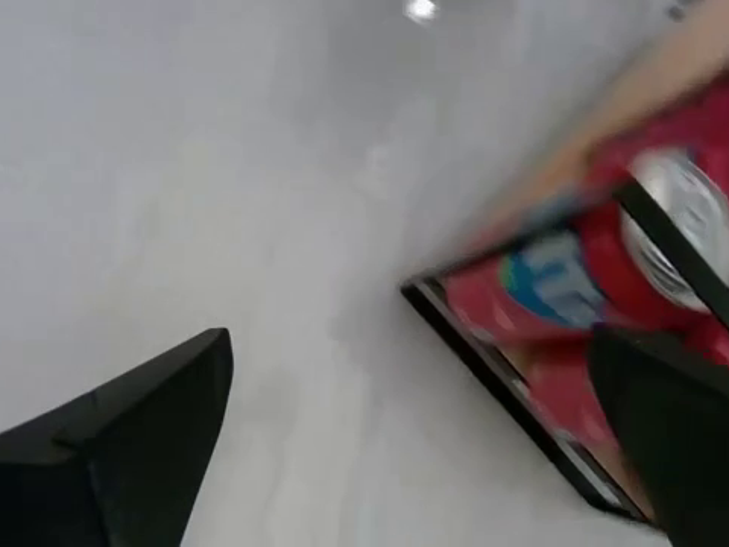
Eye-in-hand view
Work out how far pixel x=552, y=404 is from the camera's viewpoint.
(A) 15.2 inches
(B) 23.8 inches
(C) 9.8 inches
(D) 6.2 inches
C
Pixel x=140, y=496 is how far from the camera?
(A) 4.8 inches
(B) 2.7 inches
B
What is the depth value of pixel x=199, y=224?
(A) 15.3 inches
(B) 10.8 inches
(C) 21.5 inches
B
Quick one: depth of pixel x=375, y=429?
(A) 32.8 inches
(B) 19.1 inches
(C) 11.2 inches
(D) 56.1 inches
C
